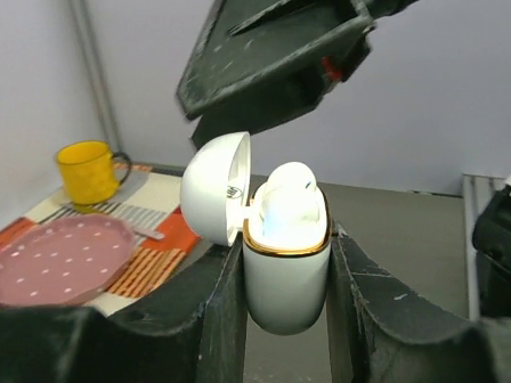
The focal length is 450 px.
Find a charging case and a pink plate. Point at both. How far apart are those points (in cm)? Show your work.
Charging case: at (284, 276), depth: about 10.5 cm
Pink plate: at (64, 262), depth: about 62.2 cm
Gap in the image plane: about 32.5 cm
Depth gap = 62.2 - 10.5 = 51.7 cm
Total distance = sqrt(gap in the image plane^2 + depth gap^2) = sqrt(32.5^2 + 51.7^2) = 61.1 cm
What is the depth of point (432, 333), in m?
0.039
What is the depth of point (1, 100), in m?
0.726
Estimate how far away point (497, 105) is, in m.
0.709
